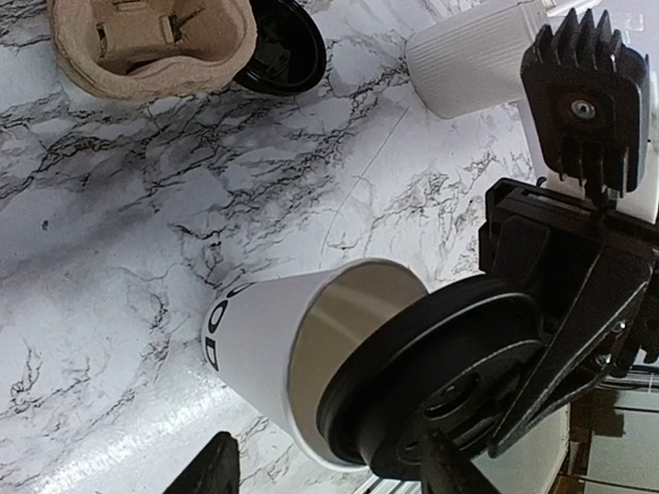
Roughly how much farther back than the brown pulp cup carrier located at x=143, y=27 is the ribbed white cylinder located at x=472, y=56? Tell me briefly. Roughly 13.2 centimeters farther from the camera.
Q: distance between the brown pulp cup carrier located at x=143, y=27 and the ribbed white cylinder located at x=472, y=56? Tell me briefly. Estimated: 27.7 centimeters.
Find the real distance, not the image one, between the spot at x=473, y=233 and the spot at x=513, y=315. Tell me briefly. Somewhere around 33.8 centimeters.
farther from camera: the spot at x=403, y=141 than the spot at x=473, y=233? no
